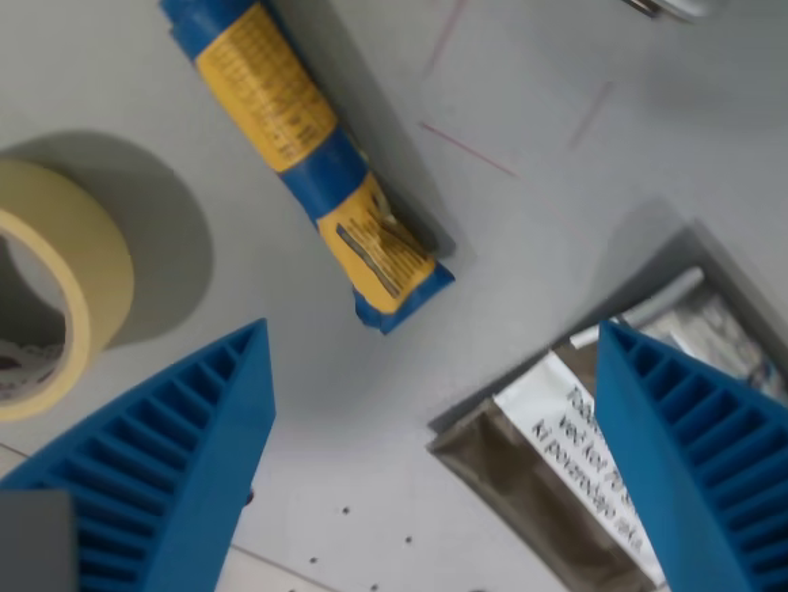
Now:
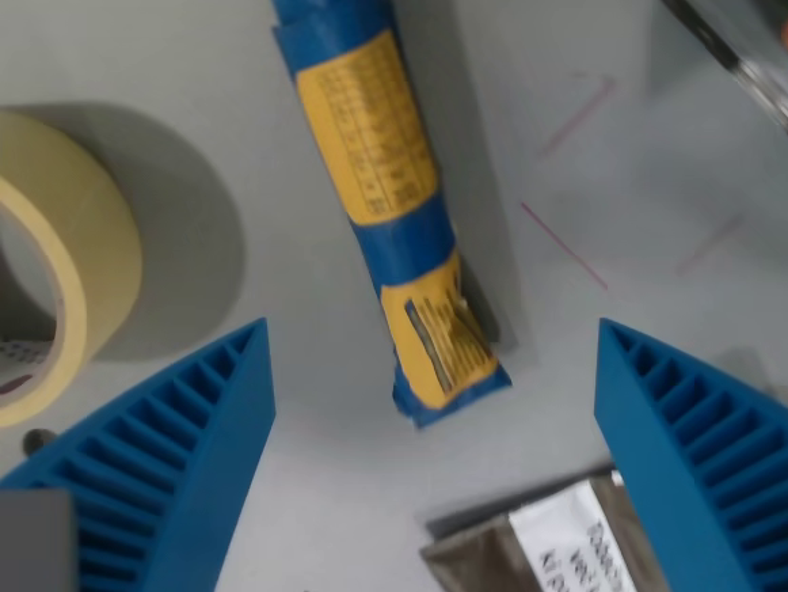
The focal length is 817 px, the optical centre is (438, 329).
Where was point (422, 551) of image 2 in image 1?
[428, 447]
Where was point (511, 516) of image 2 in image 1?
[496, 398]
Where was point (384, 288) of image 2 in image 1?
[318, 221]
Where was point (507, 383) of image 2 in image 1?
[452, 279]
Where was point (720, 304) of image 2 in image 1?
[618, 165]
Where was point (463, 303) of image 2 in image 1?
[390, 219]
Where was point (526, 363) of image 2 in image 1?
[467, 259]
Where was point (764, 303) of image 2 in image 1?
[655, 154]
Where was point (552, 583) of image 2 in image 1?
[549, 449]
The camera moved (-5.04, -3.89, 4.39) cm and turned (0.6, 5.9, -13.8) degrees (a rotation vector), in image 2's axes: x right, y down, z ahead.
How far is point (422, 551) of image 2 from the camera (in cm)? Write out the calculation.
Match in image 1: (428, 447)
Lens distortion: small
With the camera's turn undone = (428, 447) rotated by (-0.6, -5.9, 13.8) degrees = (315, 441)
Shift in y = 441 − 551 = -110 px
Pixels from centre = 441 − 329 = 112 px
Depth = (focal length × move down − pixels from centre × move ahead) / shift = (817 × (-3.89) − 112 × 4.39) / (-110) = (-3178.13 − 491.68) / (-110) = -3669.81 / (-110) = 33.4 cm
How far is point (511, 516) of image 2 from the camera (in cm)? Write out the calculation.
Match in image 1: (496, 398)
Lens distortion: small
With the camera's turn undone = (496, 398) rotated by (-0.6, -5.9, 13.8) degrees = (393, 408)
Shift in x = 393 − 511 = -118 px
Pixels from centre = 393 − 438 = -45 px
Depth = (focal length × move right − pixels from centre × move ahead) / shift = (817 × (-5.04) − (-45) × 4.39) / (-118) = (-4117.68 − (-197.55)) / (-118) = -3920.13 / (-118) = 33.2 cm
